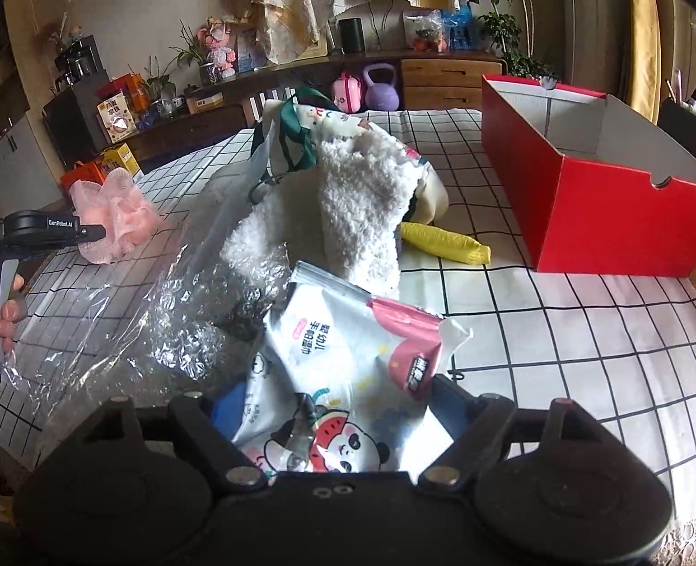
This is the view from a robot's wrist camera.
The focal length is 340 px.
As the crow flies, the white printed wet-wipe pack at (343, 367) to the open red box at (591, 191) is 0.209 m.
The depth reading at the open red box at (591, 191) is 0.186 m.
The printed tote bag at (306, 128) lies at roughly 0.259 m from the camera.
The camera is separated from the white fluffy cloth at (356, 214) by 0.184 m.
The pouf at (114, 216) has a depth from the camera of 0.302 m.
